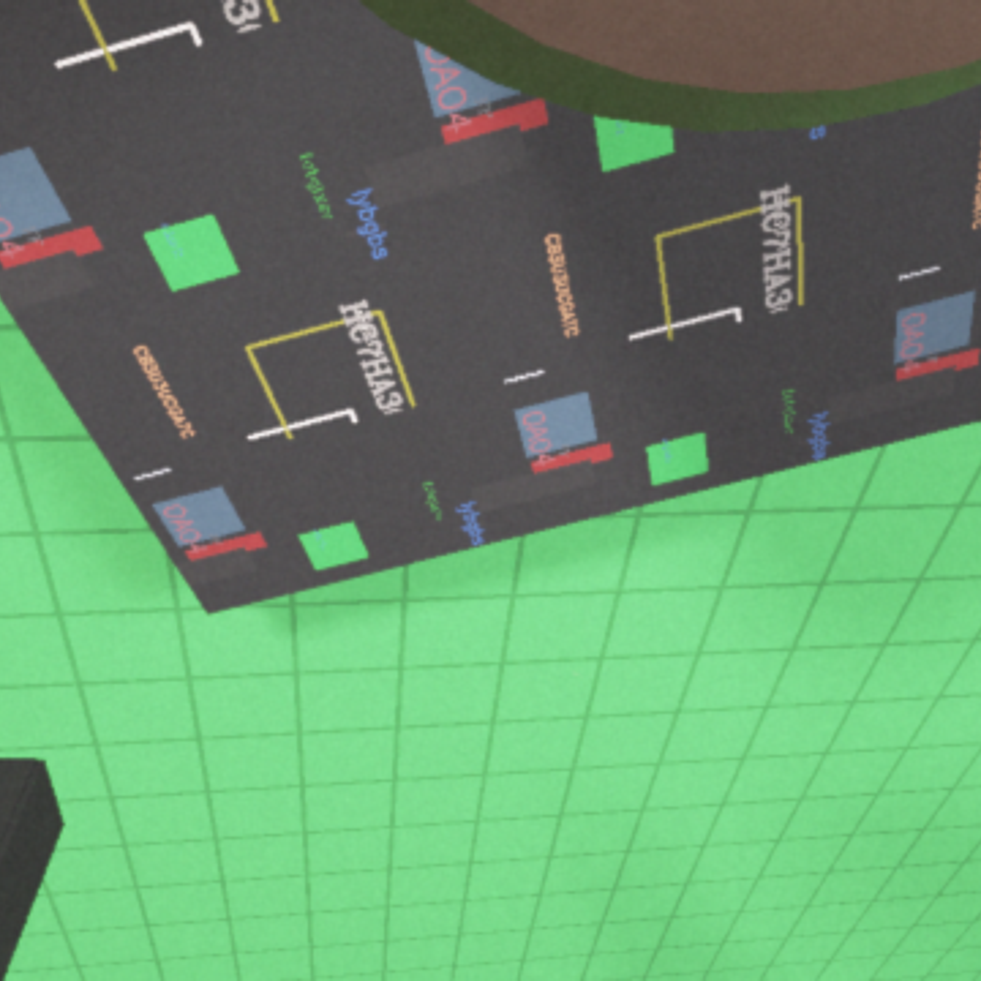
- Exercise: find the lateral displacement from the fingertips to the book @ [483, 268].
- 0.8 centimetres to the left.
- gripper to pixel [655, 235]: go left or go right?
- Right.
- Is pixel [227, 284] right of the gripper or left of it?
- Left.
- how far is the book @ [483, 268] in front of gripper along the direction its pointing
- 9.5 centimetres.
- Tell me how much farther the gripper must advance to line up with pixel [227, 284].
- 9.0 centimetres.
